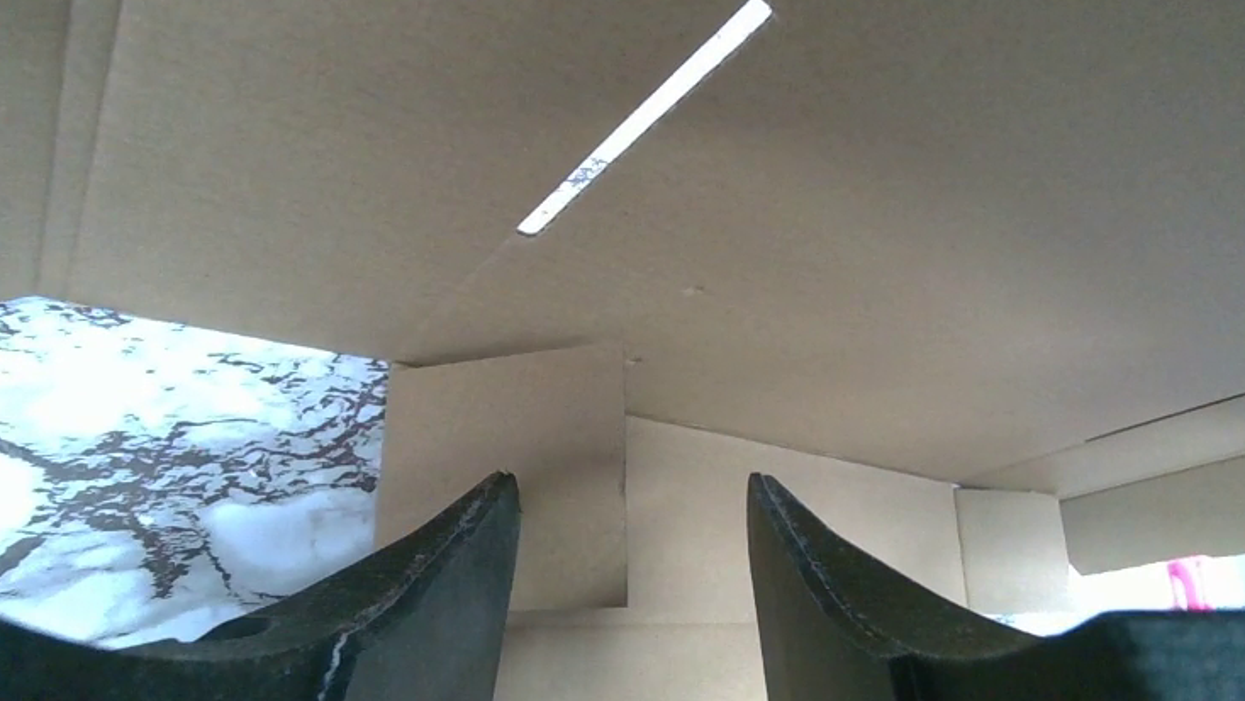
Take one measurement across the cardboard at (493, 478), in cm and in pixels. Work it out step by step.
Actual size ≈ 5.4 cm
Endpoints: (383, 480), (624, 476)
Size in pixels = √((624 − 383)² + (480 − 476)²) = 241 px
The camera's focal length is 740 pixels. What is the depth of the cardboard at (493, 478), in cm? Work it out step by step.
Distance from the camera = focal length × actual size ÷ size in pixels = 740 × 5.4 ÷ 241 = 16.6 cm
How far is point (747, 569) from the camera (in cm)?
23.5
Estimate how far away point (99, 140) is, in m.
0.101
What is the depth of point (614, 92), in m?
0.101
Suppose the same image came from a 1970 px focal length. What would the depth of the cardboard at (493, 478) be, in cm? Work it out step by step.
Distance from the camera = focal length × actual size ÷ size in pixels = 1970 × 5.4 ÷ 241 = 44.1 cm
